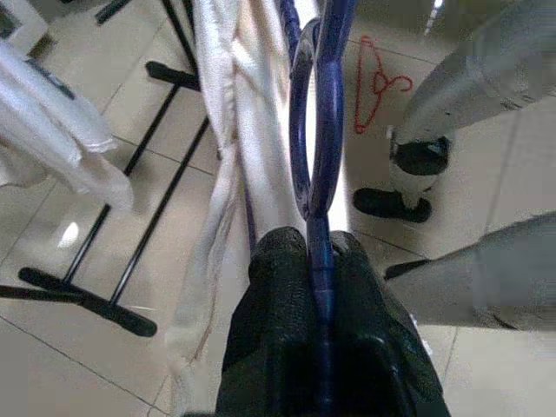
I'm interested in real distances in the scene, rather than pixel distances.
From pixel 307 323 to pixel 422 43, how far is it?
1.179m

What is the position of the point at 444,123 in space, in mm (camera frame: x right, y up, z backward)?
(217, 115, -468)

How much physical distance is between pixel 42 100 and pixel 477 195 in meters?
0.904

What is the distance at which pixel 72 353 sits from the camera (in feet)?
2.742

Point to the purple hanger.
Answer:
(316, 131)

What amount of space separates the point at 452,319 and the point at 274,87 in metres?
0.326

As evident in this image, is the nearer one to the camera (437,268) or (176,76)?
(437,268)

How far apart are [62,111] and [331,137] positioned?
0.446 metres

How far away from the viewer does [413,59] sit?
1.023 m

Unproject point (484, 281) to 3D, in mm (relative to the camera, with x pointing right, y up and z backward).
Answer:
(181, -63, -313)

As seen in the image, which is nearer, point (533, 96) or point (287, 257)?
point (287, 257)

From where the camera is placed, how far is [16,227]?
95.7 cm

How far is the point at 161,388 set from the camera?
2.629 ft

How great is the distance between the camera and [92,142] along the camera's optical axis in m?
0.457

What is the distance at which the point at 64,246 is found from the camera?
93.3 cm

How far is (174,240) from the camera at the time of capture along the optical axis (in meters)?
0.906

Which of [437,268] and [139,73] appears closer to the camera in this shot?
[437,268]

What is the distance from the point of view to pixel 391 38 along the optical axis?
41.41 inches
